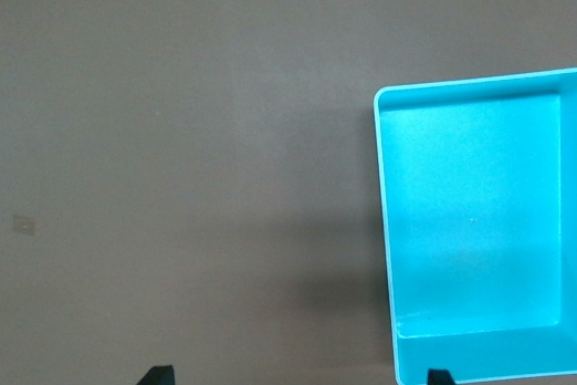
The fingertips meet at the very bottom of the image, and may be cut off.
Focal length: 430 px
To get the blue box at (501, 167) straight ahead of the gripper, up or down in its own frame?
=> up
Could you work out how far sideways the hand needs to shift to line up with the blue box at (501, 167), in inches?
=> right 8.6 in
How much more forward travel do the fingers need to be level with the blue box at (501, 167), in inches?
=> 14.4 in
